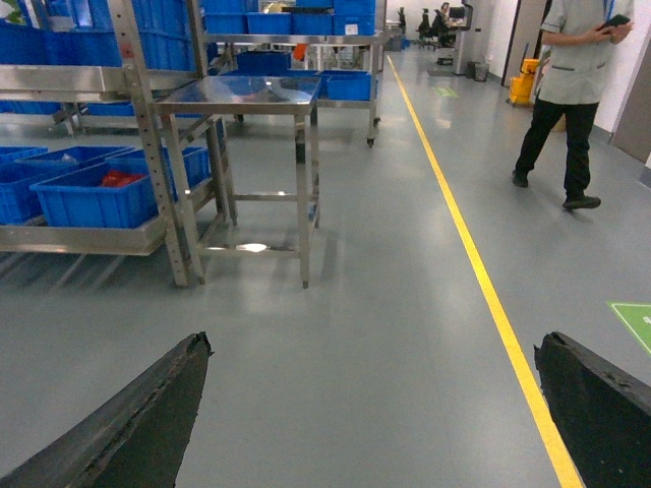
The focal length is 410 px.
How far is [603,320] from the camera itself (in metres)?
1.62

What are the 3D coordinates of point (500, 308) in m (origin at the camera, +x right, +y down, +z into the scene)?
(0.696, 0.229, 1.692)

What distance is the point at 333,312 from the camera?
5.473ft

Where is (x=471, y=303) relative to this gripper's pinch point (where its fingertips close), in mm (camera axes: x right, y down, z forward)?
(576, 189, 1625)

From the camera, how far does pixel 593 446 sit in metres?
0.08

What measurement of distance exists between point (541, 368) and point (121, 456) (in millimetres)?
93

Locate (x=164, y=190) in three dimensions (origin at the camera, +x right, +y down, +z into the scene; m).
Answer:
(-0.638, -0.239, 1.549)

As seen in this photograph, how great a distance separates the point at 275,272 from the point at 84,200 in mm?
818

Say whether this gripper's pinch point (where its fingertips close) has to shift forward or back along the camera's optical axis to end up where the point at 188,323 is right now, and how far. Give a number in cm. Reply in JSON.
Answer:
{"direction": "forward", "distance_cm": 150.4}

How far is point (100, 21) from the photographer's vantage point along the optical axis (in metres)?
1.60

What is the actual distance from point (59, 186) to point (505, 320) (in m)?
1.75

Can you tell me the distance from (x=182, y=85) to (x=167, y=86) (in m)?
0.17

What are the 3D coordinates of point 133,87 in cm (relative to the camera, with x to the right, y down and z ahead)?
(-65.5, -54.7, 134.1)

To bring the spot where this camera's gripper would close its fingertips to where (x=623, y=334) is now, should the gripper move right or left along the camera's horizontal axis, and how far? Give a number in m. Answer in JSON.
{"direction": "right", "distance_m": 1.098}

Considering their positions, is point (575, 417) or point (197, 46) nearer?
point (575, 417)

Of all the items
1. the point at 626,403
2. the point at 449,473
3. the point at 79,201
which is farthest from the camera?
the point at 79,201

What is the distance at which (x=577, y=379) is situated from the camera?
0.283ft

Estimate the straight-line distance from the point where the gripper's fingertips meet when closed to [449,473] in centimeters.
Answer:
118.0

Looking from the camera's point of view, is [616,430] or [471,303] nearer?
[616,430]

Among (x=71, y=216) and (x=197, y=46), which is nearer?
(x=71, y=216)

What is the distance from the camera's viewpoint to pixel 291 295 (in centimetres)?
177.2

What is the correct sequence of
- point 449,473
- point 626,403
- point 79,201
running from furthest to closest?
point 79,201 → point 449,473 → point 626,403

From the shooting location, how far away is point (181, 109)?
4.621 ft

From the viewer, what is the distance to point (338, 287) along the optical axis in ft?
5.97

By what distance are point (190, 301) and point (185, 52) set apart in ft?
3.75

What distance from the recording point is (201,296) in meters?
1.76

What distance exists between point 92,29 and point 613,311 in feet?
7.83
